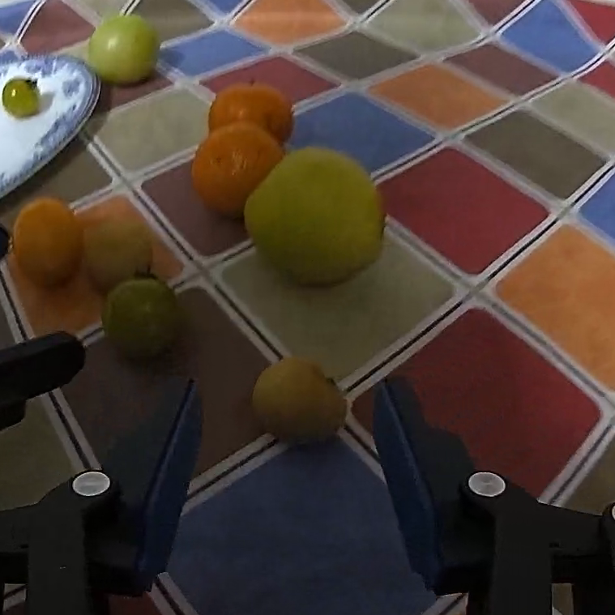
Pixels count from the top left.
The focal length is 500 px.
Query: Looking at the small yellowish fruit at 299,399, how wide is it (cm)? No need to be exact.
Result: about 3 cm
